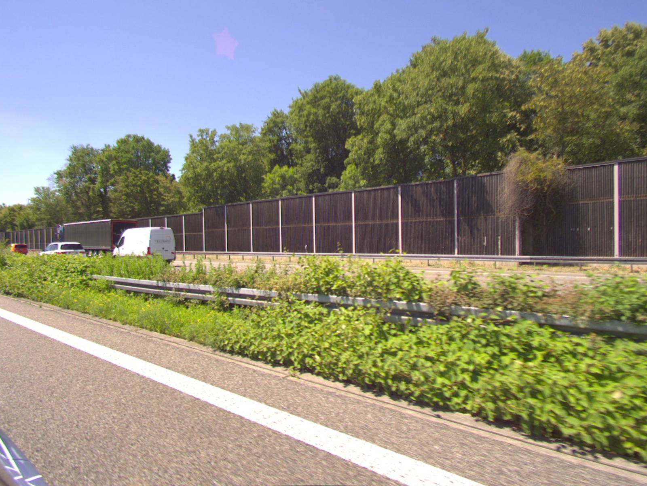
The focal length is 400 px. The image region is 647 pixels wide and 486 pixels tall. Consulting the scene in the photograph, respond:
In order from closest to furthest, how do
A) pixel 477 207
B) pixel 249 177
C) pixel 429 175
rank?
1. pixel 477 207
2. pixel 429 175
3. pixel 249 177

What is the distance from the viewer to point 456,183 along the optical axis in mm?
25416

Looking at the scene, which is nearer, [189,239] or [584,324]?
[584,324]

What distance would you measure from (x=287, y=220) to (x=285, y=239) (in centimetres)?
162

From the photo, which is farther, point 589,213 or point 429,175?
point 429,175

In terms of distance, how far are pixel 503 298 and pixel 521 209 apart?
19755mm

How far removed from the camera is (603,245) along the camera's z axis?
21.1m

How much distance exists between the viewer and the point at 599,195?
2117 cm

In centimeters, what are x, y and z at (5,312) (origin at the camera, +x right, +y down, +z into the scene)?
(-721, 153, 908)

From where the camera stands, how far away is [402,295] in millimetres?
5371

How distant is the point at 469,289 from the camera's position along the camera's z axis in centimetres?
498

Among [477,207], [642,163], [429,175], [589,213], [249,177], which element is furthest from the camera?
[249,177]

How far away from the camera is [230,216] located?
4039 centimetres

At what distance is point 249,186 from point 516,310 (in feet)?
128

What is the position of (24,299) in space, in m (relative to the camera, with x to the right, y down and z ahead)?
(-8.98, 1.63, 12.05)

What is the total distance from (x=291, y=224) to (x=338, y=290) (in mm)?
29222

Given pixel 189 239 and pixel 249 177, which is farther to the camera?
pixel 249 177

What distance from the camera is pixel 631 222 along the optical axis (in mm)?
20243

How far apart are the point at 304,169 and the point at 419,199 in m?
30.2

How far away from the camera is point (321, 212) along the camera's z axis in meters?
32.7

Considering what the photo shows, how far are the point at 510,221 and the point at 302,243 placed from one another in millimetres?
16701

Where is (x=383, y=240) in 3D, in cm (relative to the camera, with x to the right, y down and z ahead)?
(432, -18, 2890)

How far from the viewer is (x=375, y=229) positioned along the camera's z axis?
29.4m
